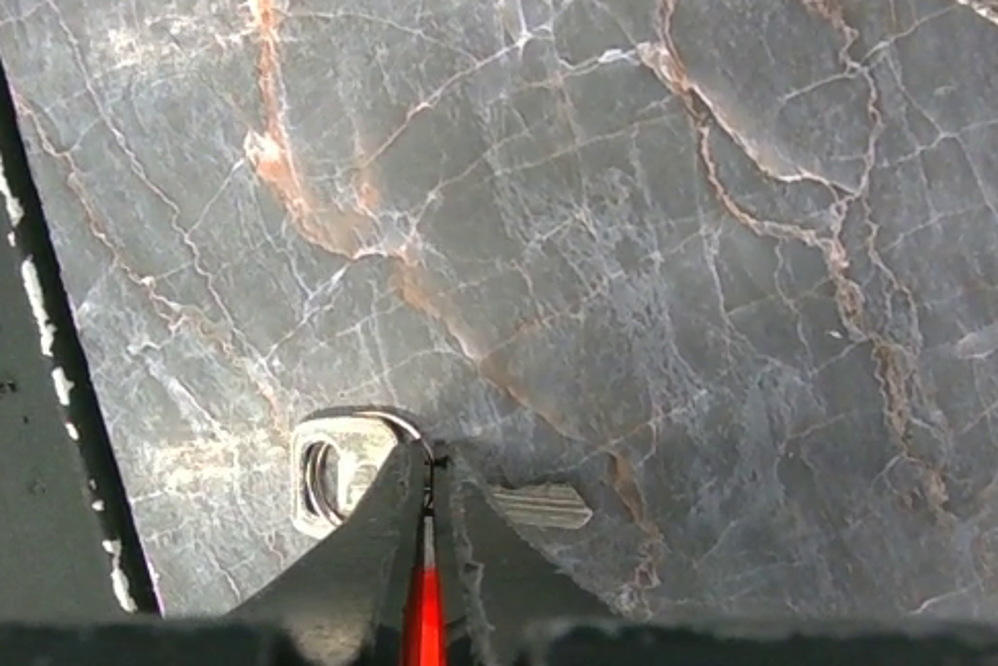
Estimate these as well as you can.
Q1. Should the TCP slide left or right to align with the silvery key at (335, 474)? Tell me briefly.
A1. To reach the silvery key at (335, 474), the hand has to go left.

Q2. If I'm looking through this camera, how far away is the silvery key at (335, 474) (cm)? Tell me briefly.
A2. The z-distance from the camera to the silvery key at (335, 474) is 16.0 centimeters.

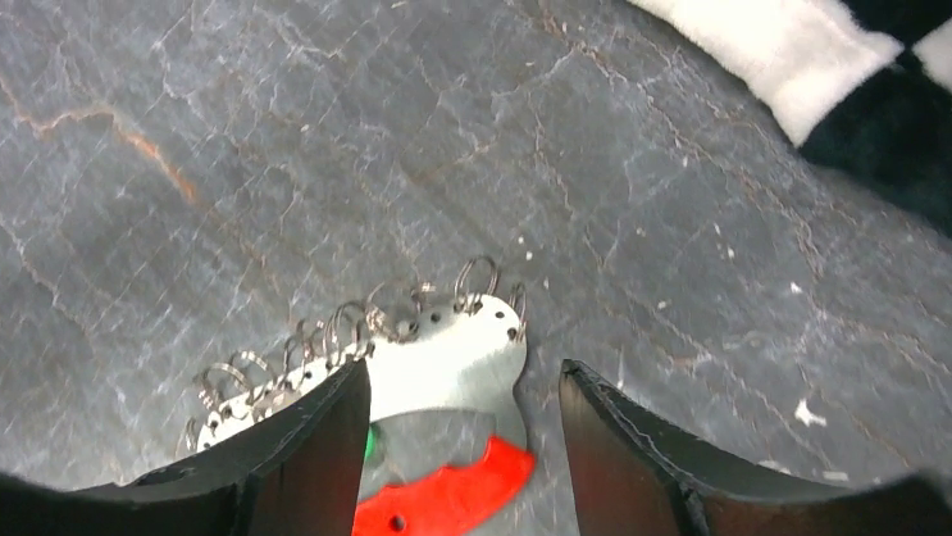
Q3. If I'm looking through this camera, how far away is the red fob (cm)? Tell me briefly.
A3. The z-distance from the camera to the red fob is 21.5 centimeters.

